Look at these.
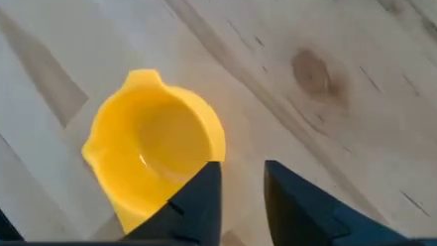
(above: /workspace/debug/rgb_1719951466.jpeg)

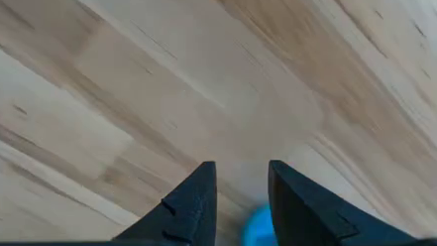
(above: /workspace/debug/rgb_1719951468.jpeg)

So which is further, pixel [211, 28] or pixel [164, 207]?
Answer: Given pixel [211, 28] and pixel [164, 207], the farther one from the lens is pixel [211, 28].
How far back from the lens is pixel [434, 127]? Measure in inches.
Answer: Pixel [434, 127] lies at roughly 8.9 in from the camera.
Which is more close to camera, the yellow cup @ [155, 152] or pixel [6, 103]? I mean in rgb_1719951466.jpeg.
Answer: Looking at the yellow cup @ [155, 152] and pixel [6, 103], what sits nearer the lens is the yellow cup @ [155, 152].
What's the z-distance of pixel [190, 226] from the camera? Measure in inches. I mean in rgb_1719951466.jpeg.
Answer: The distance from the camera to pixel [190, 226] is 2.5 in.
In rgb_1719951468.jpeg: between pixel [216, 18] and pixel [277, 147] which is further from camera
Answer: Between pixel [216, 18] and pixel [277, 147], the one lying at greater depth is pixel [277, 147].
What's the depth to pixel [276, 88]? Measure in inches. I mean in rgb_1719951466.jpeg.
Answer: The scene depth at pixel [276, 88] is 7.2 in.
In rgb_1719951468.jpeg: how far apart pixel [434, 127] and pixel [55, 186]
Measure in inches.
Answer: From pixel [434, 127] to pixel [55, 186] it is 10.1 in.
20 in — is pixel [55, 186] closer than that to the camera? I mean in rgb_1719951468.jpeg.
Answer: Yes.
